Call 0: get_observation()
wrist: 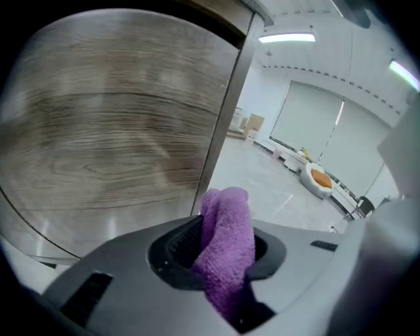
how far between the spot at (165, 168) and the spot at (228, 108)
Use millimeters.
95 mm
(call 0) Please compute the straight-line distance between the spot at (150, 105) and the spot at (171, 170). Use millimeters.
70 mm
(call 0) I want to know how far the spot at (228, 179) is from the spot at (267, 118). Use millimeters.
3222 mm
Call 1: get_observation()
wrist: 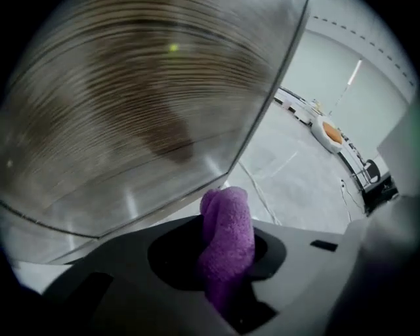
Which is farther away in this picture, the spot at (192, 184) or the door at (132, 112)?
The spot at (192, 184)
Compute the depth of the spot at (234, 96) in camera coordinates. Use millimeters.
83 mm
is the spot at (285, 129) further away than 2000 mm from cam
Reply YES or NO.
NO
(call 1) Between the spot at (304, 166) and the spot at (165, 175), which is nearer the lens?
The spot at (165, 175)
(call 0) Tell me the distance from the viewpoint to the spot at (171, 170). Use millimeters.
109 mm
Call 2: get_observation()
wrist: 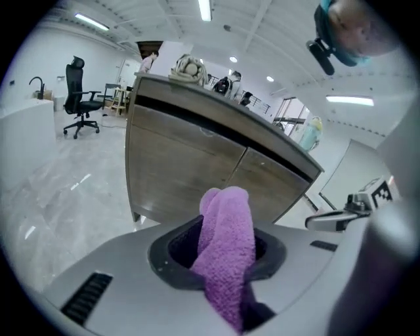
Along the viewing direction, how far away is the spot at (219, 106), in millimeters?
233 mm
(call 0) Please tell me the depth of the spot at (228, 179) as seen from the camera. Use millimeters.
1059 mm
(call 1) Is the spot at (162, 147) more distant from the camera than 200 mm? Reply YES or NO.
NO
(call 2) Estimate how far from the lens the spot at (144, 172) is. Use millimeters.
333 mm
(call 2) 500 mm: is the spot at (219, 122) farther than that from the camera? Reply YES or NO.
NO
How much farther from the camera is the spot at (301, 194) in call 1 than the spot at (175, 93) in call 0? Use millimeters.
484 mm
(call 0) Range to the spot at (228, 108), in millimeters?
100 mm
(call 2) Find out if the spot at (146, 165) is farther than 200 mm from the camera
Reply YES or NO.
YES
